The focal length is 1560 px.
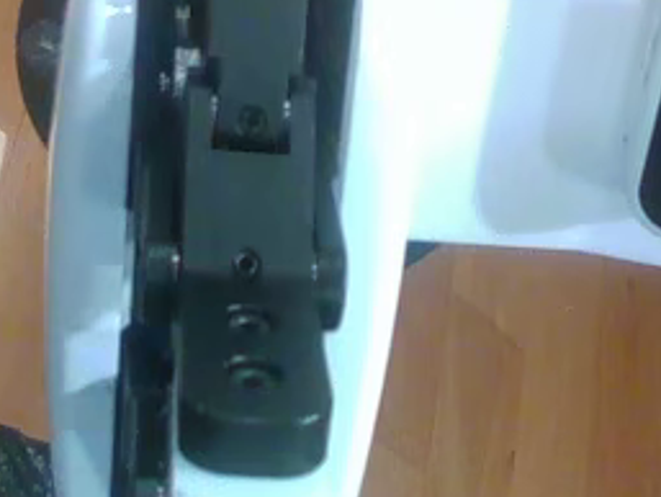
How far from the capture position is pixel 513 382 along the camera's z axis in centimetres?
245.4

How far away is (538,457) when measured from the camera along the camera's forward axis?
8.068 feet

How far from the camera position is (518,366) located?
8.131 ft

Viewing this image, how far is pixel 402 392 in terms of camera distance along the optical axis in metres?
2.22

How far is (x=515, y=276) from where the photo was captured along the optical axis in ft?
8.33

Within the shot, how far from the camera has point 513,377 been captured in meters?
2.46

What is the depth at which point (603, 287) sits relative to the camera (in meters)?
2.76

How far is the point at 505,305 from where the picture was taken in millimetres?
2498

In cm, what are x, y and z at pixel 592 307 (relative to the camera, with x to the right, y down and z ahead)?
(44.7, 10.2, 270.7)

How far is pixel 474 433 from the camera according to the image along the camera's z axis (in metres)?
2.34
